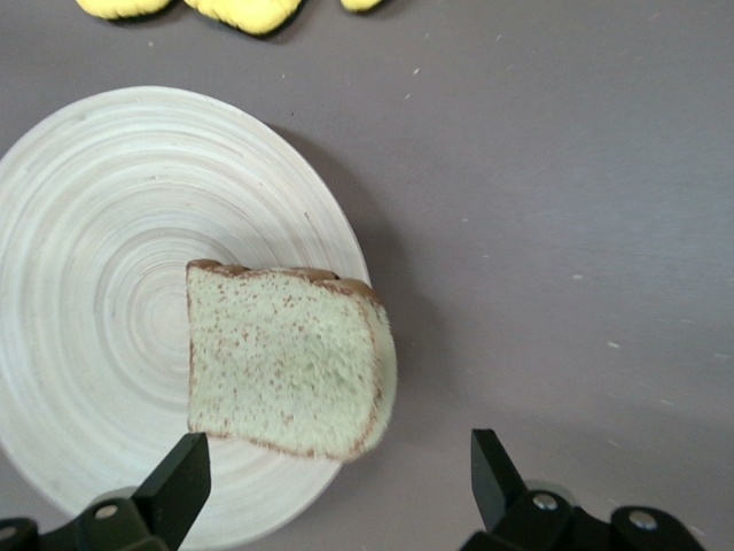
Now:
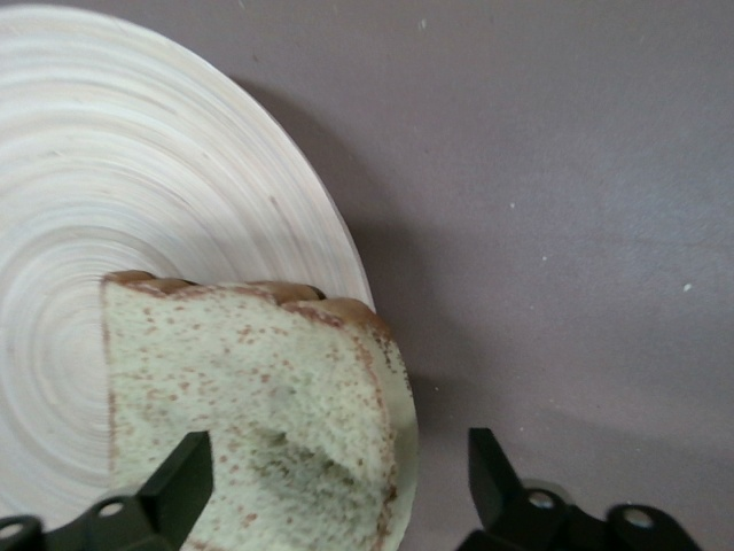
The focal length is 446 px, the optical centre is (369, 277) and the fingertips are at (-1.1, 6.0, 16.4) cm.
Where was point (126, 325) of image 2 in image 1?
[204, 295]
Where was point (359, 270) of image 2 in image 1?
[361, 260]
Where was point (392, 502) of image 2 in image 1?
[379, 399]
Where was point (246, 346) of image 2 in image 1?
[288, 308]
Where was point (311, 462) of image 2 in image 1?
[329, 379]
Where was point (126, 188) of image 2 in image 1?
[203, 203]
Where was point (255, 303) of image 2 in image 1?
[295, 281]
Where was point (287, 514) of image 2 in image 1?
[313, 413]
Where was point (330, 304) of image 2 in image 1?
[343, 282]
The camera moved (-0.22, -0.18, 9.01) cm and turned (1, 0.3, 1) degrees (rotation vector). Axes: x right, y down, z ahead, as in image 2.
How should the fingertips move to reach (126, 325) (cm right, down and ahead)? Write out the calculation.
In image 1: (204, 295)
Lens distortion: small
With the camera's turn undone = (204, 295) rotated by (-1, -0.3, -1) degrees = (202, 306)
Parallax in x = 202 − 126 = 76 px
Pixels from centre = 202 − 369 = -167 px
Depth = (focal length × move right − pixels from centre × move ahead) ÷ parallax = (446 × (-0.22) − (-167) × 9.01) ÷ 76 = (-98.12 − (-1504.67)) ÷ 76 = 1406.55 ÷ 76 = 18.5 cm
Right of the camera = (x − centre x) × depth ÷ focal length = (126 − 369) × 18.5 ÷ 446 = -10.1 cm
Down from the camera = (y − centre y) × depth ÷ focal length = (325 − 277) × 18.5 ÷ 446 = 2.0 cm
Offset = (right, down, depth) − fingertips = (-10.1, 2.0, 18.5) − (-1.1, 6.0, 16.4) = (-9.0, -4.0, 2.1) cm
Would the fingertips close on that exact spot? no
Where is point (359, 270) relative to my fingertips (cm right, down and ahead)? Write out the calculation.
In image 1: (361, 260)
Lens distortion: small
With the camera's turn undone = (361, 260) rotated by (-1, -0.3, -1) degrees = (358, 268)
Parallax in y = 268 − 270 = -2 px, too small to triangulate
Depth by eye ≈ 16.2 cm
Right of the camera = (x − centre x) × depth ÷ focal length = (359 − 369) × 16.2 ÷ 446 = -0.4 cm
Down from the camera = (y − centre y) × depth ÷ focal length = (270 − 277) × 16.2 ÷ 446 = -0.3 cm
Offset = (right, down, depth) − fingertips = (-0.4, -0.3, 16.2) − (-1.1, 6.0, 16.4) = (0.7, -6.3, -0.2) cm
Would the fingertips close on that exact spot? no
